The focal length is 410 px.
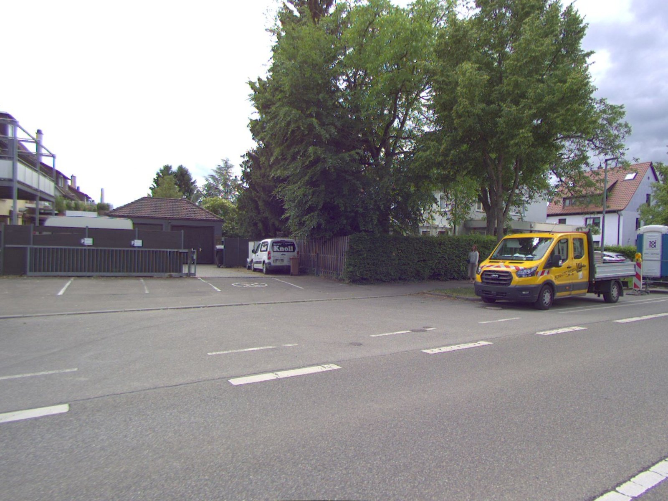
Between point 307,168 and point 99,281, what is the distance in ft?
28.3

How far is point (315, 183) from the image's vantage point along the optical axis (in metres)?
19.1

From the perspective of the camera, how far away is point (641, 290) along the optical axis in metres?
17.1

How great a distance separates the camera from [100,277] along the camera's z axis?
49.6ft

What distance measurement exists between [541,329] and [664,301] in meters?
8.28

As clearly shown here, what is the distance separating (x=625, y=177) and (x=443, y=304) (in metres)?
53.8

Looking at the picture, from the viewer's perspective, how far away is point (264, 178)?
24.5 metres

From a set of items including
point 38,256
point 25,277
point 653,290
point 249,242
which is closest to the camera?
point 25,277

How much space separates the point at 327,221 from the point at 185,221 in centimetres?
1644

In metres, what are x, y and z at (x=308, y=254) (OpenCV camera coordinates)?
(-1.35, 0.18, 21.44)

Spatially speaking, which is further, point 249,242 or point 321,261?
point 249,242

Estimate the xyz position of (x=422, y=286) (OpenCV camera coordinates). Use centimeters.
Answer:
(336, 132, 1573)

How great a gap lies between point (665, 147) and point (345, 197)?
2605cm

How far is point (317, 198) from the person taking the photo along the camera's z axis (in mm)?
17092

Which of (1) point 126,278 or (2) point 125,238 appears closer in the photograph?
(1) point 126,278

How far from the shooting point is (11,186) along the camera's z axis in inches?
722

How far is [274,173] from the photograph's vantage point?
20.2 meters

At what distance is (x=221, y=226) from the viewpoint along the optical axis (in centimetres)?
3638

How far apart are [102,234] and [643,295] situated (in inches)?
814

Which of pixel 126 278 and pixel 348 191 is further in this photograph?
pixel 348 191

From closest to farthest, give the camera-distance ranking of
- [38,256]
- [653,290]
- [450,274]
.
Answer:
[38,256]
[653,290]
[450,274]

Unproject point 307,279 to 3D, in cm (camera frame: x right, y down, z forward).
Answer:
(-115, 118, 1743)

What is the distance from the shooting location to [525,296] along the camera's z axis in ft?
37.4
